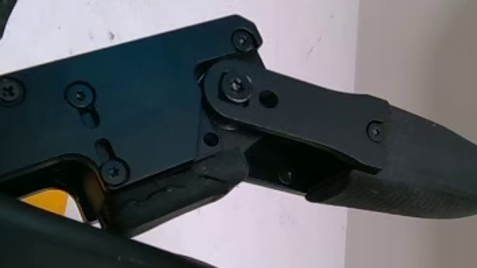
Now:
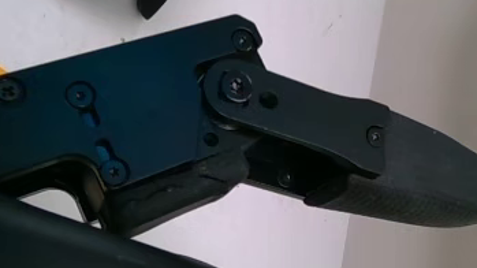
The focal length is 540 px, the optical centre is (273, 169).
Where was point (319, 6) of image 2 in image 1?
[299, 29]
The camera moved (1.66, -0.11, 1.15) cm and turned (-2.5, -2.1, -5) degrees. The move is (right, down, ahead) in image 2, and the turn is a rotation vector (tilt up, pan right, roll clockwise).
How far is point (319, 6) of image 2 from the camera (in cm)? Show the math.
In image 1: (299, 29)
Lens distortion: small
With the camera's turn undone = (299, 29) rotated by (2.5, 2.1, 5) degrees = (333, 7)
Disparity in x = 333 - 319 = 14 px
Pixels from centre = 333 - 273 = 60 px
Depth = (focal length * move right - pixels from centre * move ahead) / disparity = (540 * 1.66 - 60 * 1.15) / 14 = (896.4 - 69) / 14 = 827.4 / 14 = 59.1 cm
